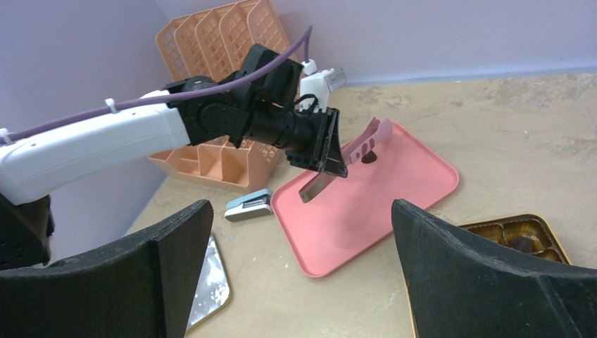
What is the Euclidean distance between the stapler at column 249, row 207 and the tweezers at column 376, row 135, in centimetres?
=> About 28.8 cm
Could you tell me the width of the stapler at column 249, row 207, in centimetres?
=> About 4.8 cm
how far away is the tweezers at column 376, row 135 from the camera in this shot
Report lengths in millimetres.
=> About 585 mm
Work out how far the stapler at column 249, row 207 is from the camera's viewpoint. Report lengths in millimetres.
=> About 620 mm
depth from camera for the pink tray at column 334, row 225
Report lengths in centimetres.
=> About 54.6 cm
